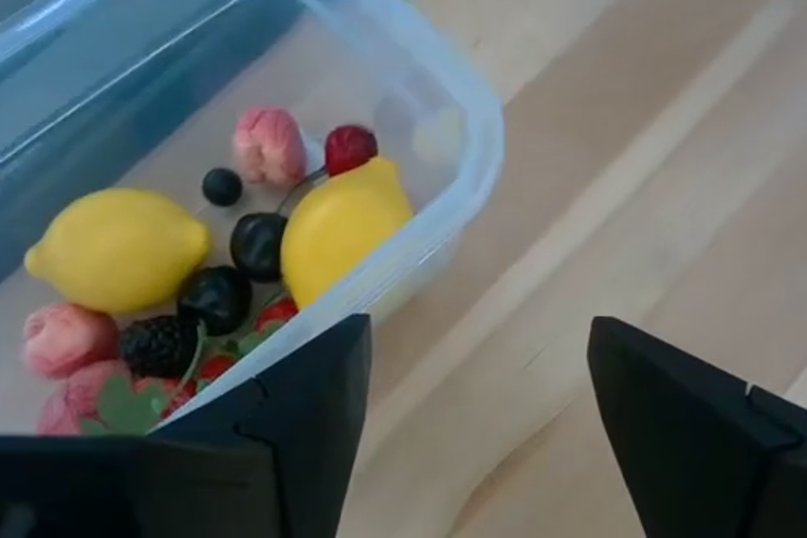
Operator: If I tell the robot to shift its gripper leftward in the camera frame, will that help it reach the tupperware?
Robot: yes
Operator: If the photo were rotated 90 degrees clockwise, would the dark berry at (155, 339) appear above or below the red berry at (351, 147)?
Robot: above
Operator: Looking through the back of a transparency of this image, is the red berry at (351, 147) on the right or left of the tupperware?
Robot: left
Operator: Which direction, left or right, do you sweep the dark berry at (155, 339) to get it closer to the gripper, as the camera sees it?
Robot: right
